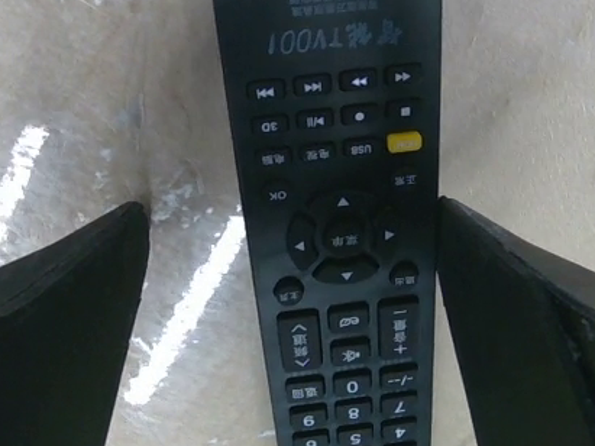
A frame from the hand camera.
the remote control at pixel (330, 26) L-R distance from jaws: 0.4 inches right
